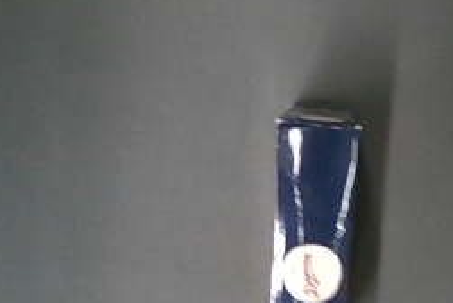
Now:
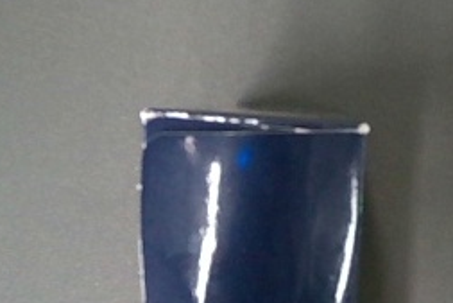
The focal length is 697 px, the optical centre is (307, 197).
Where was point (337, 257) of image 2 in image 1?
[352, 179]
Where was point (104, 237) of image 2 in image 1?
[228, 175]
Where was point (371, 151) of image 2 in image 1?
[370, 132]
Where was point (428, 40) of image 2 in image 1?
[401, 75]
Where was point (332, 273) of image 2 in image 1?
[350, 185]
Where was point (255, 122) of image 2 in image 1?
[322, 127]
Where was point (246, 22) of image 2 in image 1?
[306, 64]
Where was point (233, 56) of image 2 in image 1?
[299, 82]
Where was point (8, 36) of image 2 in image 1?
[180, 69]
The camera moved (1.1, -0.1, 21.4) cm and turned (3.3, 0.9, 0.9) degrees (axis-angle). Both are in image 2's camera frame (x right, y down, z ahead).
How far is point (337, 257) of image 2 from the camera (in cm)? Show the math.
In image 1: (352, 179)
Lens distortion: small
With the camera's turn undone = (352, 179) rotated by (-3.3, -0.9, -0.9) degrees = (341, 219)
Parallax in y = 219 - 257 = -38 px
Pixels from centre = 219 - 197 = 22 px
Depth = (focal length × move down - pixels from centre × move ahead) / parallax = (697 × (-0.1) - 22 × 21.4) / (-38) = (-69.7 - 470.8) / (-38) = -540.5 / (-38) = 14.2 cm
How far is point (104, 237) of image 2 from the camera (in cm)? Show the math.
In image 1: (228, 175)
Lens distortion: small
With the camera's turn undone = (228, 175) rotated by (-3.3, -0.9, -0.9) degrees = (217, 216)
Parallax in x = 217 - 104 = 113 px
Pixels from centre = 217 - 307 = -90 px
Depth = (focal length × move right - pixels from centre × move ahead) / parallax = (697 × 1.1 - (-90) × 21.4) / 113 = (766.7 - (-1926)) / 113 = 2692.7 / 113 = 23.8 cm
